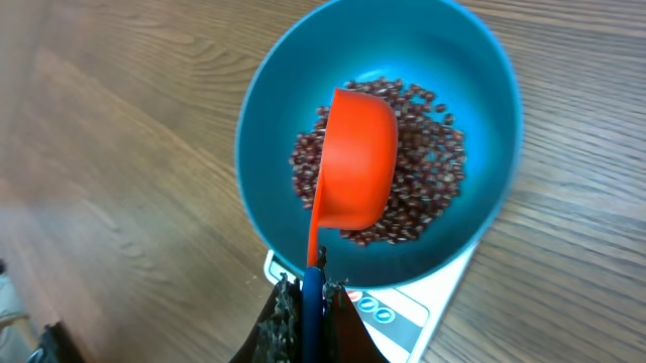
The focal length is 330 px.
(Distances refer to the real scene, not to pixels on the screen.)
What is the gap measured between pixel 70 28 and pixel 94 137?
9.78 inches

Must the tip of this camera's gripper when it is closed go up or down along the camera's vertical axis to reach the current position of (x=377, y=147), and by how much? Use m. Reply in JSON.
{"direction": "up", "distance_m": 0.049}

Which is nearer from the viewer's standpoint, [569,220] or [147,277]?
[569,220]

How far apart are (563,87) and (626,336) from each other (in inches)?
6.24

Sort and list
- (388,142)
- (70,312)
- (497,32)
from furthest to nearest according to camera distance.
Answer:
1. (70,312)
2. (497,32)
3. (388,142)

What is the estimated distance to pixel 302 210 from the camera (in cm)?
23.9

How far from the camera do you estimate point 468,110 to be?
20.2 cm

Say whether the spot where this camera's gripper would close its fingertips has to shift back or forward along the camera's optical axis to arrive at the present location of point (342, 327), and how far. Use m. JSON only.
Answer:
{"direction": "back", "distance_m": 0.028}

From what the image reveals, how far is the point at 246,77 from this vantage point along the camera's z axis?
1.198 ft

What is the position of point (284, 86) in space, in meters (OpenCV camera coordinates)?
(-0.026, -0.067, 0.232)

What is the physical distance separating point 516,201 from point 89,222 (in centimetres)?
57.0

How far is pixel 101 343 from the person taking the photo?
0.46 meters

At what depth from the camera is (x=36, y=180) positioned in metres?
0.61

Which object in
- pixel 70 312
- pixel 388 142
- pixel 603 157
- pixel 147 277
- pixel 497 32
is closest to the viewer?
pixel 388 142

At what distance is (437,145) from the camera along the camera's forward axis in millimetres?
211

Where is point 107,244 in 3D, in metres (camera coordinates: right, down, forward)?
(-0.310, 0.094, 0.473)

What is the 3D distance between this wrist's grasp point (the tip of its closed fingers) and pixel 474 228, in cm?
9.5

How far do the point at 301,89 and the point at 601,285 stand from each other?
9.18 inches

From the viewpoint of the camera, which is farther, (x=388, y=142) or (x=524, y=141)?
(x=524, y=141)

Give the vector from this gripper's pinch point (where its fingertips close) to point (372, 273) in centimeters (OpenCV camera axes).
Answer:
(3.0, 1.9, 9.4)

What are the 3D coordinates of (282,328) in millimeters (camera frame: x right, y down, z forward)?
(-8, 30, 65)

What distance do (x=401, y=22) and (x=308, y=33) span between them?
0.06 m

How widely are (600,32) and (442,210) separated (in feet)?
0.51

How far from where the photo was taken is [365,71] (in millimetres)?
240

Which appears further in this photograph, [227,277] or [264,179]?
[227,277]

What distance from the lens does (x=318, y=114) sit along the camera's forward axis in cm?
25.6

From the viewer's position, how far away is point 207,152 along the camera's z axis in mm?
385
